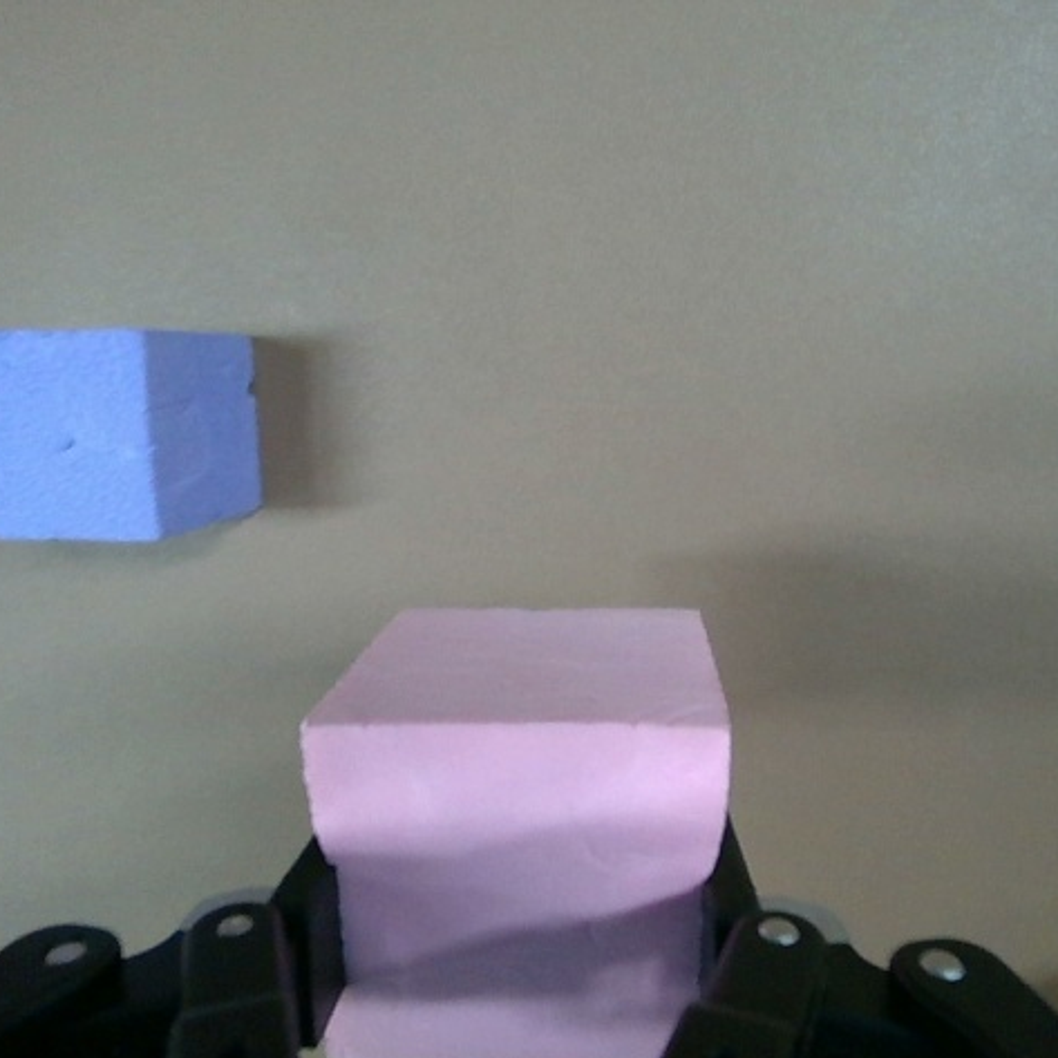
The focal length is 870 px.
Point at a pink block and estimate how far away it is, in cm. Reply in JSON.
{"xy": [515, 770], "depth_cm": 12.5}
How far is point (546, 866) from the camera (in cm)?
12.8
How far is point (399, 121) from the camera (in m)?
0.27
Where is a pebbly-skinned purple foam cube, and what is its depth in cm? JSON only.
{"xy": [108, 435], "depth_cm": 23.6}
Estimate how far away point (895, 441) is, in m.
0.27
